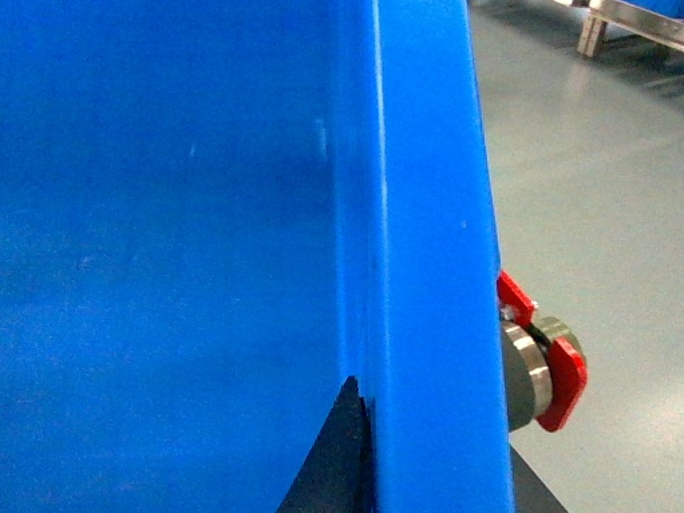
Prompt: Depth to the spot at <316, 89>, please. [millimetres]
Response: 254 mm

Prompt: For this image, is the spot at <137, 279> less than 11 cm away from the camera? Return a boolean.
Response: false

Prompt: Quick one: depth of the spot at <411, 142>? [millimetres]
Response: 74 mm

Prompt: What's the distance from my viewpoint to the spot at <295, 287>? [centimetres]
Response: 22.8 cm

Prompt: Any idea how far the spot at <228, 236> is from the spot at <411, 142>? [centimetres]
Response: 17.1 cm

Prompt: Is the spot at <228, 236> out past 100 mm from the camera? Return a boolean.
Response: true

